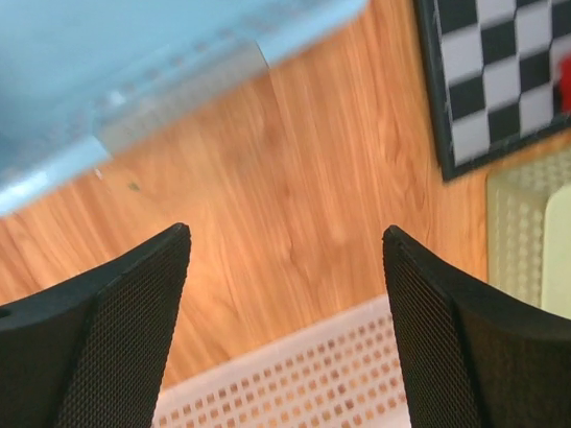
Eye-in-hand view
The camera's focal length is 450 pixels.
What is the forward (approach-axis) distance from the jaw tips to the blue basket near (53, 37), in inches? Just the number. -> 5.5
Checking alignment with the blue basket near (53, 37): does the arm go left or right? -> left
